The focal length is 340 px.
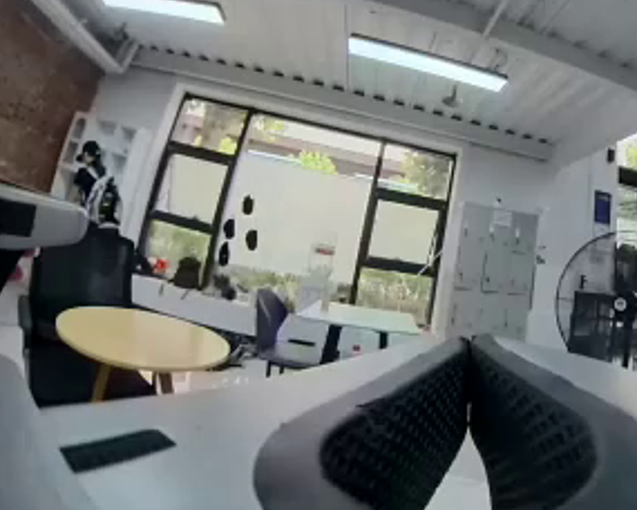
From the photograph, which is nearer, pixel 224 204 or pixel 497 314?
pixel 497 314

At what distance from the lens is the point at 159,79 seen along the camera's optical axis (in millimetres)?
4470

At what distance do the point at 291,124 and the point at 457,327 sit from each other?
323.9cm

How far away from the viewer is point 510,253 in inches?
133.18

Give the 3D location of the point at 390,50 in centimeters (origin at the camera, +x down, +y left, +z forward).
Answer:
(-147.1, -42.4, 217.4)

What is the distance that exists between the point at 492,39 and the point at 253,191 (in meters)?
3.406

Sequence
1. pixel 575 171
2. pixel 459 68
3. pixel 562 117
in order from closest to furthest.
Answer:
pixel 459 68
pixel 562 117
pixel 575 171

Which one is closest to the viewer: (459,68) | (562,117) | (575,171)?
(459,68)

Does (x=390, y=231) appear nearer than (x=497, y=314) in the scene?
No

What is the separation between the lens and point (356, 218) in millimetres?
4396

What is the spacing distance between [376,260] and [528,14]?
3.311 metres

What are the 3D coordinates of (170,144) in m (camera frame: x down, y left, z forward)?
(-1.349, 2.033, 4.641)

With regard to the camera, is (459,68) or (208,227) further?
(208,227)

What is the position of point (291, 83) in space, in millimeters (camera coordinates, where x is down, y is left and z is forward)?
(-2015, 440, 3986)

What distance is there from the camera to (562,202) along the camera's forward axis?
376.2cm

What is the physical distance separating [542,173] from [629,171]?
2.000m

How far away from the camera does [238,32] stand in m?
3.249

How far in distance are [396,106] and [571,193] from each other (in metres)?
2.759

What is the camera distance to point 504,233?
3.391 m

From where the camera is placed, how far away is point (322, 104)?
3957mm

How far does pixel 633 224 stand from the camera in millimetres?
3869

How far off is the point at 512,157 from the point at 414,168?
1.369 meters

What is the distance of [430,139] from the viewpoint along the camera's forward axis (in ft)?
13.328
